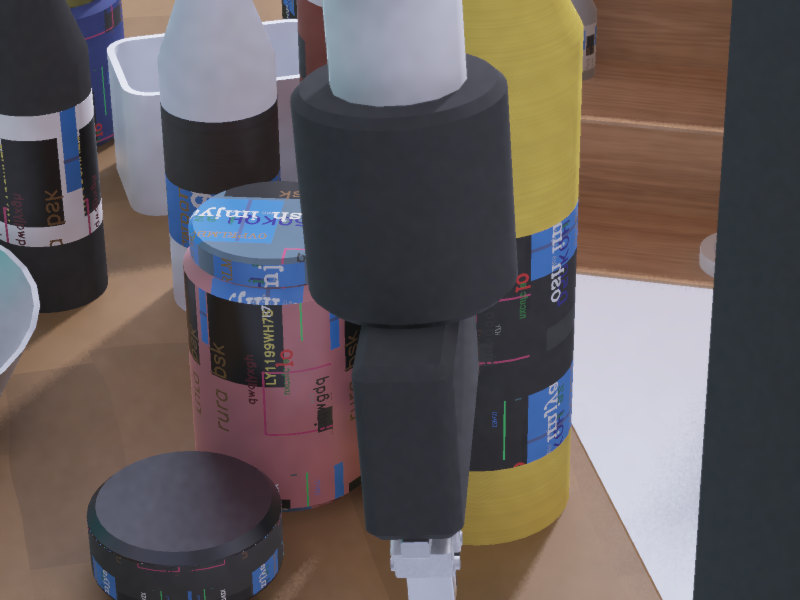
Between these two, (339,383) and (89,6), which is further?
(89,6)

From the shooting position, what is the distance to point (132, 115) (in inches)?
49.97

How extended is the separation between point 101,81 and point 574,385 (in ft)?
5.344

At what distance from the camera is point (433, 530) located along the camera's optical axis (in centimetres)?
70.5

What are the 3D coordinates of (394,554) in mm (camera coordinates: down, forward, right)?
(82, 728, -2)

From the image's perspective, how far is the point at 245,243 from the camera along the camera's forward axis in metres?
0.986

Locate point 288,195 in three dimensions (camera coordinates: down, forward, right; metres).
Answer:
(-0.047, 1.026, -0.051)

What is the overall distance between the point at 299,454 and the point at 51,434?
0.148m

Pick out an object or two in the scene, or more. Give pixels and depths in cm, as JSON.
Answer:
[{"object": "jar", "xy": [268, 348], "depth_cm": 99.0}]

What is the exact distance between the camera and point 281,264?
97.3cm

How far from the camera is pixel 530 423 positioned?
0.992 meters

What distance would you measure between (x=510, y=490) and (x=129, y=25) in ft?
2.113

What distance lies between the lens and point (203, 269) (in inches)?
39.06

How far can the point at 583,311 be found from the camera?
3076mm

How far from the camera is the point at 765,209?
1781 mm

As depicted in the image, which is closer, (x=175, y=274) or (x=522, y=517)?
(x=522, y=517)

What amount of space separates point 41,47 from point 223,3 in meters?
0.095
